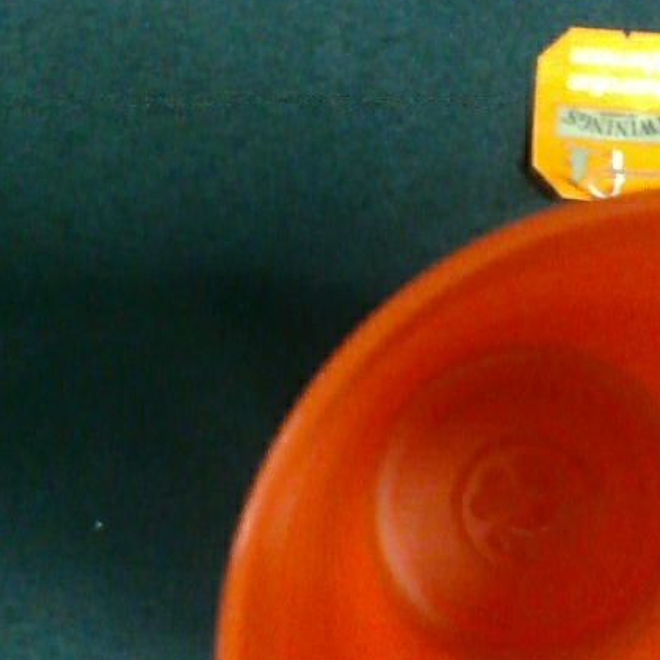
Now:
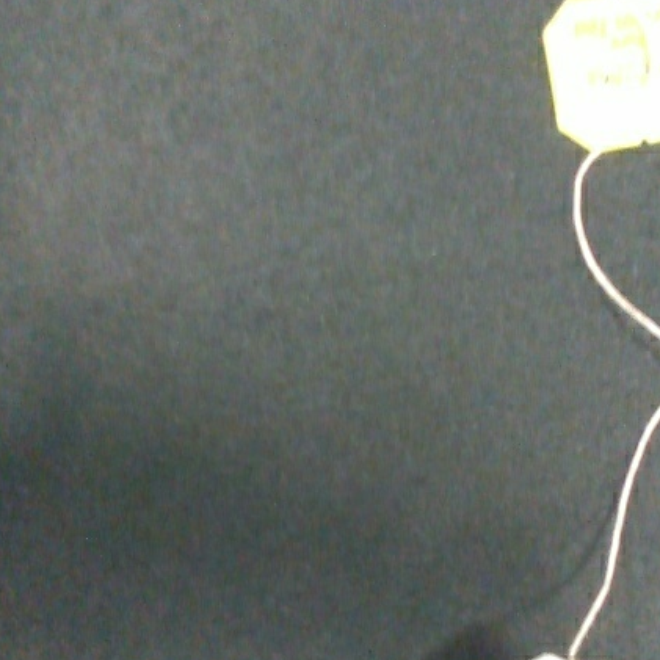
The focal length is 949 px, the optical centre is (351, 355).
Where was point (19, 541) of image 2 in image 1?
out of view
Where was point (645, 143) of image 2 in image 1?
out of view
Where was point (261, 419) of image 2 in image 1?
out of view
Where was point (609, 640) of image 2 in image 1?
out of view
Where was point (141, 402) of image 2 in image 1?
out of view
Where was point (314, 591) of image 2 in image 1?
out of view
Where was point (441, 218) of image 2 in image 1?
out of view
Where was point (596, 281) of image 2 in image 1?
out of view
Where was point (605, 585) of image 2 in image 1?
out of view
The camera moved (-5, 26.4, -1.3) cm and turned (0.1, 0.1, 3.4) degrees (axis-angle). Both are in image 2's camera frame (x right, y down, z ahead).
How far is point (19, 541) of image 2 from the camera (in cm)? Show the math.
Same point in image 1: out of view, so can't triangulate
Estimated depth ≈ 17.3 cm
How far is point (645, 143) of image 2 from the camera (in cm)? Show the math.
Same point in image 1: out of view, so can't triangulate
Estimated depth ≈ 17.3 cm
